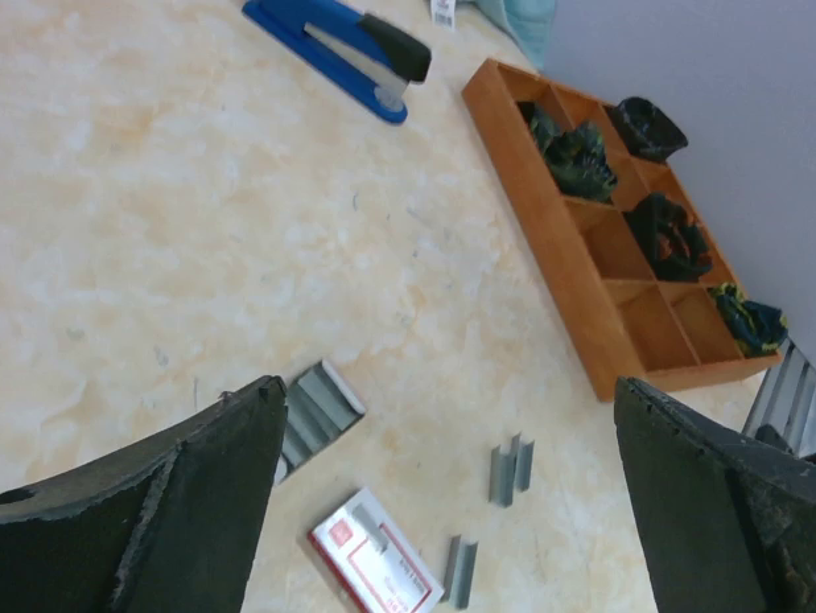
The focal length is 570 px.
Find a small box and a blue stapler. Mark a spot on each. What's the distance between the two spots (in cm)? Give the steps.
Small box: at (358, 540), depth ≈ 27.9 cm
Blue stapler: at (350, 45), depth ≈ 45.4 cm
Offset across the image ≈ 32.9 cm
Depth offset = 45.4 - 27.9 = 17.5 cm
Straight-line distance = sqrt(offset across the image^2 + depth offset^2) = sqrt(32.9^2 + 17.5^2) = 37.3 cm
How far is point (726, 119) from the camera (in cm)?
69.9
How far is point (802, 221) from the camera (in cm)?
69.3
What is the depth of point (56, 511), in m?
0.064
